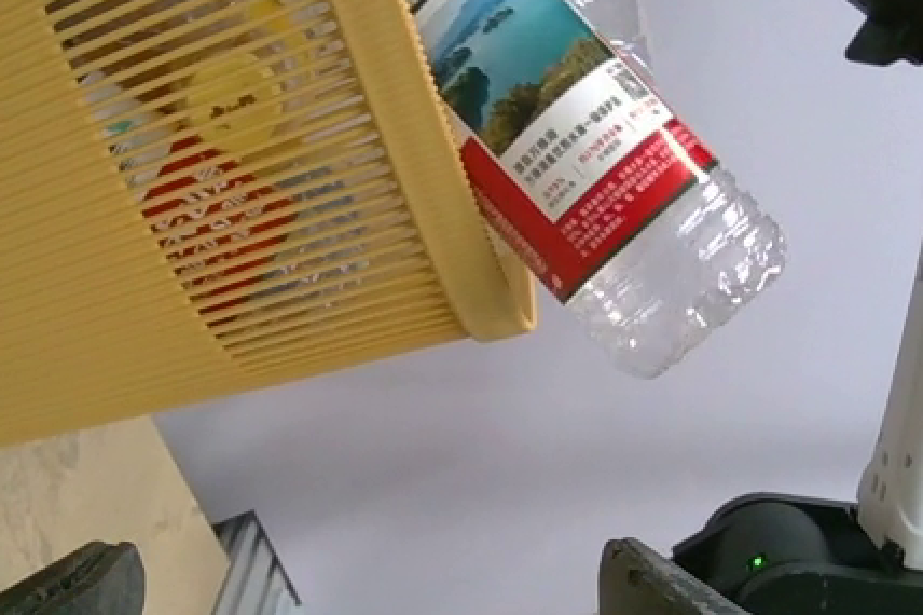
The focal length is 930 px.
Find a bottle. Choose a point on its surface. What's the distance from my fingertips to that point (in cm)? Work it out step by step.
Where the fingertips would meet: at (368, 555), depth ≈ 14.8 cm
Bottle: at (613, 201), depth ≈ 26.1 cm
Ahead = object depth − fingertip depth = 26.1 − 14.8 = 11.3 cm
Right of the fingertips ≈ 6.3 cm
Down from the fingertips ≈ -8.1 cm
Total distance = √(ahead² + right² + down²) = √(11.3² + 6.3² + (-8.1)²) = 15.3 cm
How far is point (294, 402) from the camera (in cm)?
73.6
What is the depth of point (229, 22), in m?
0.271
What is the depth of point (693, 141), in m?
0.265
